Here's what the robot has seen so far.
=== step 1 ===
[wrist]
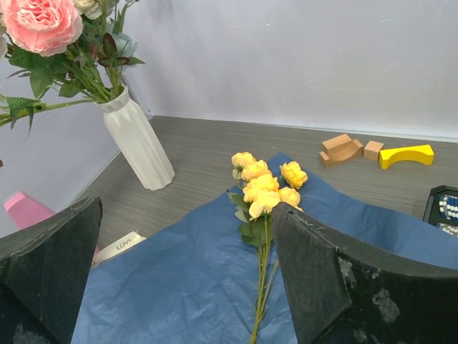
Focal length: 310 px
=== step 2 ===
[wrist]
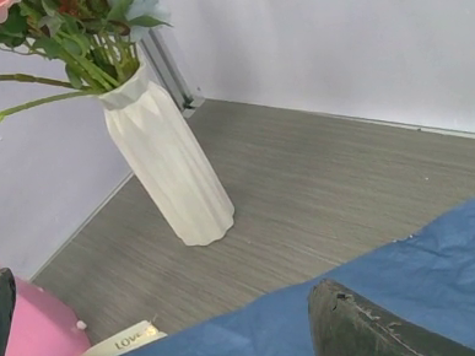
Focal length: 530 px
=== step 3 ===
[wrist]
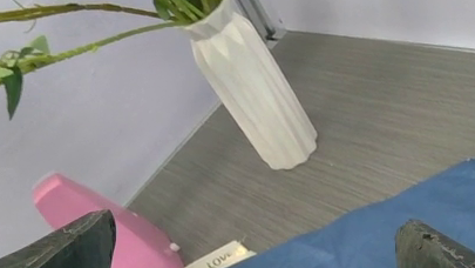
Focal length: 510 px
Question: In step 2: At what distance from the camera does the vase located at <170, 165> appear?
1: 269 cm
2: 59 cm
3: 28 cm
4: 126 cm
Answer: 2

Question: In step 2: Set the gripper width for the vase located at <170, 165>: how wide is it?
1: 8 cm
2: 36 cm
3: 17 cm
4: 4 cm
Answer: 1

